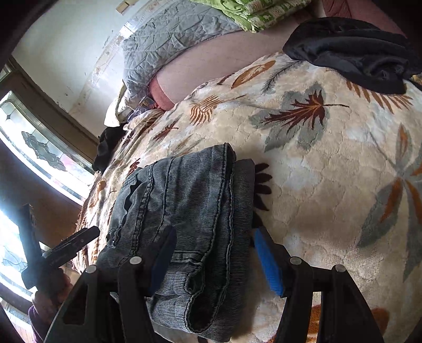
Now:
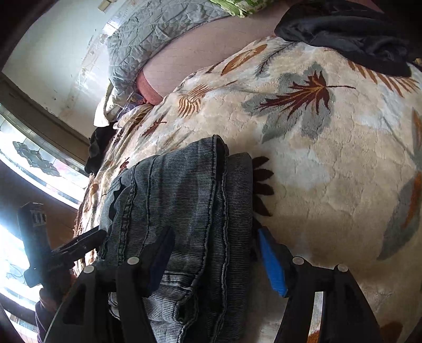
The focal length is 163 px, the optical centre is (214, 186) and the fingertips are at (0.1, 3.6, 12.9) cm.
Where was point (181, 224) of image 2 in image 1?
[193, 214]
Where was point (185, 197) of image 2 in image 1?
[198, 192]
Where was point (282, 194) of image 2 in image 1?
[278, 193]
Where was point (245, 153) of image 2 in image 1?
[249, 160]
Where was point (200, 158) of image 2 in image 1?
[213, 161]
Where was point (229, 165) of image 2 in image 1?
[236, 168]
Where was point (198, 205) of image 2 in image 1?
[209, 199]
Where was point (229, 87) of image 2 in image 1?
[239, 101]
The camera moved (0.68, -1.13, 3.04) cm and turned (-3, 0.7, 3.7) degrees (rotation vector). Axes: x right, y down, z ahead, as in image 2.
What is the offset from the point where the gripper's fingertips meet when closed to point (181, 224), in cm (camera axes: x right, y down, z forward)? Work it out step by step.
Same point in image 1: (193, 214)
Lens distortion: too large to triangulate
Depth ≈ 13.4 cm
Right of the camera ≈ -2.8 cm
Down from the camera ≈ 3.3 cm
From the fingertips = (right, down, depth) - fingertips = (-2.8, 3.3, 13.4) - (0.1, 3.6, 12.9) = (-2.9, -0.3, 0.5) cm
If I closed now, would that point be between the fingertips? maybe
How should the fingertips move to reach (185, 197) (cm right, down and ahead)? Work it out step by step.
Same point in image 1: (198, 192)
Lens distortion: too large to triangulate
Depth ≈ 13.9 cm
Right of the camera = (x - centre x) * depth / focal length = (185 - 214) * 13.9 / 163 = -2.5 cm
Down from the camera = (y - centre y) * depth / focal length = (197 - 186) * 13.9 / 163 = 0.9 cm
From the fingertips = (right, down, depth) - fingertips = (-2.5, 0.9, 13.9) - (0.1, 3.6, 12.9) = (-2.6, -2.7, 1.0) cm
If I closed now, would that point be between the fingertips? no
